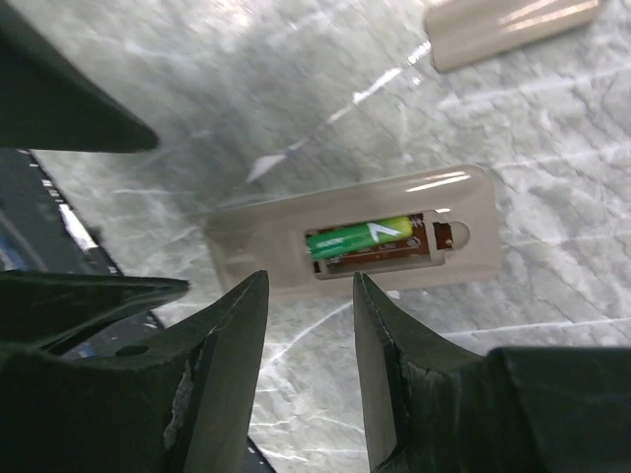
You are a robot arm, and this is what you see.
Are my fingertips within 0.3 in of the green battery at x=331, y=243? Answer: no
